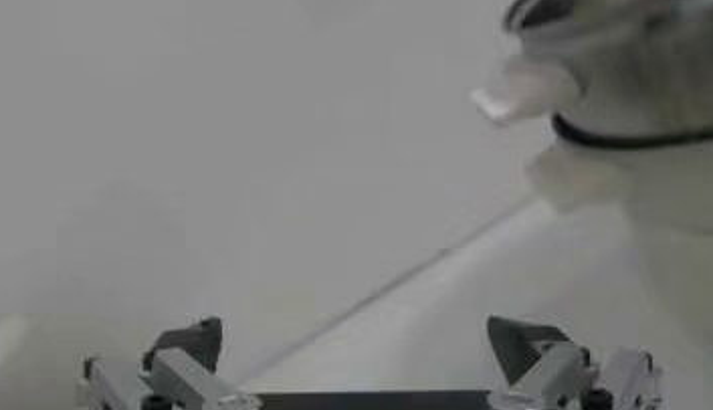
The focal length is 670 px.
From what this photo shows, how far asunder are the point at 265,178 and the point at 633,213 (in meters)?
0.391

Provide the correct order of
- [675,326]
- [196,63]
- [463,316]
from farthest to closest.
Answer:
[196,63] → [463,316] → [675,326]

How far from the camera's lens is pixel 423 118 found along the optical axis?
2.221ft

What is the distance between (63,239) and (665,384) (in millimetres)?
565

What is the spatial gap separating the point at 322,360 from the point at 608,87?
1.436ft

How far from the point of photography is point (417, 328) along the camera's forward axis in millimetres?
621

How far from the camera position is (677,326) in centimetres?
43.2

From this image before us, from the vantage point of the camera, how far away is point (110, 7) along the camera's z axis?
61.9cm

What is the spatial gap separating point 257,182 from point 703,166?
0.456m

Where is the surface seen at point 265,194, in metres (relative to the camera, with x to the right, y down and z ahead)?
(-0.095, -0.011, 0.686)

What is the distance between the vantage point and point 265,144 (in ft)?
2.200

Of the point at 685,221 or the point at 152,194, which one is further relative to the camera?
the point at 152,194

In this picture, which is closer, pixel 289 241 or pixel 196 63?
pixel 196 63

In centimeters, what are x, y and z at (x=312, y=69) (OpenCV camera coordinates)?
(-4.5, -13.4, 65.3)

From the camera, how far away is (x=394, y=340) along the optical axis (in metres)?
0.625

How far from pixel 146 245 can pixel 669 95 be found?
54.0cm

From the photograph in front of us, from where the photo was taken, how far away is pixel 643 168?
33.5 cm

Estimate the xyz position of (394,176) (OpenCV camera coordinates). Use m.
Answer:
(0.039, -0.030, 0.692)

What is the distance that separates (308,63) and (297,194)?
13.5cm

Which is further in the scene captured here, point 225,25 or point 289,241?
point 289,241

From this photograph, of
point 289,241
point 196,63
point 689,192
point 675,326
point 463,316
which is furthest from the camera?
point 289,241

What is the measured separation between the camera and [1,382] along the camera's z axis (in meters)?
0.716

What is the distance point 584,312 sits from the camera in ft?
1.643
